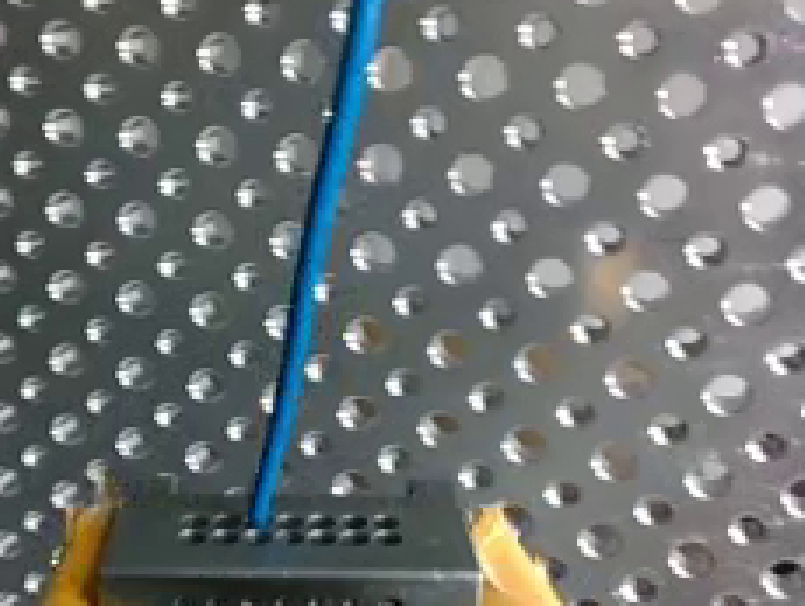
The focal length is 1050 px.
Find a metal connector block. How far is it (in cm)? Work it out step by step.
Position in the image: (334, 586)
Endpoints: (103, 569), (477, 569)
Apparent size = 477 − 103 = 374 px
Physical size ≈ 4.3 cm
Depth = focal length × physical size ÷ apparent size = 1050 × 4.3 ÷ 374 = 12.1 cm
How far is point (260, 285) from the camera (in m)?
0.255
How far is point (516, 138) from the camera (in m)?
0.226
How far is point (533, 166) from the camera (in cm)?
22.7
